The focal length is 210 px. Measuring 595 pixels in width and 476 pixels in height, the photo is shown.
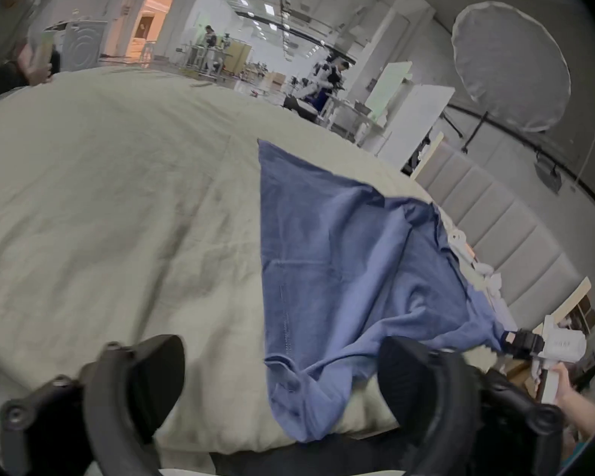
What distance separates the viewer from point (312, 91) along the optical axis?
3.430 meters

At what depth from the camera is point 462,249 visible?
2.053 feet

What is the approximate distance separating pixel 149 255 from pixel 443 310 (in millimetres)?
381

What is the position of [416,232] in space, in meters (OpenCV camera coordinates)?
(0.285, -0.012, 0.470)

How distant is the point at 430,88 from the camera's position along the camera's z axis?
234.9 centimetres

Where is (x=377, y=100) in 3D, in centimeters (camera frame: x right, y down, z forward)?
(160.5, -265.8, 347.3)

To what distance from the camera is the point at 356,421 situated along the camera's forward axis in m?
0.119

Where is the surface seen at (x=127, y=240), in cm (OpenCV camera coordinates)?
(-12.7, 0.2, 12.8)

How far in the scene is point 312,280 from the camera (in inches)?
7.69

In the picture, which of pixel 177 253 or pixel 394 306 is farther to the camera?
pixel 394 306

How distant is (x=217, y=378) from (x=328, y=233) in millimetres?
202

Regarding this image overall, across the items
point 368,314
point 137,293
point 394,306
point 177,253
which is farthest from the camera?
point 394,306

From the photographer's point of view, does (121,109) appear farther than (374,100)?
No

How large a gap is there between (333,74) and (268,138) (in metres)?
4.077

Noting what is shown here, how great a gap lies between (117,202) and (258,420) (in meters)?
0.201

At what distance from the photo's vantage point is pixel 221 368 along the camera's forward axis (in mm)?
109

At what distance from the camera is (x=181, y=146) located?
0.831ft

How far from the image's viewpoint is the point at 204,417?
8.3 centimetres

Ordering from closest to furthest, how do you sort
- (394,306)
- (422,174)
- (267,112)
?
(394,306), (267,112), (422,174)

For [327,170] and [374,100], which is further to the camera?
[374,100]

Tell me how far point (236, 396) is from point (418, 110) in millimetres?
3703

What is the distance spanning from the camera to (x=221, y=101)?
53.8 centimetres

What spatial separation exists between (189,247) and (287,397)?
0.131m
